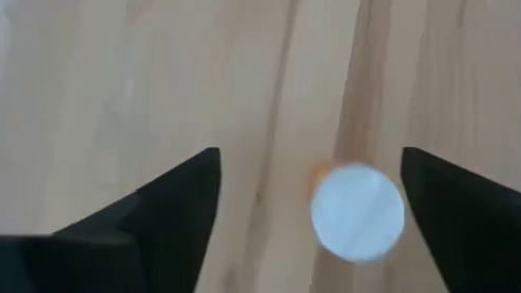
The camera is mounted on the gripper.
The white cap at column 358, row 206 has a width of 0.047 meters.
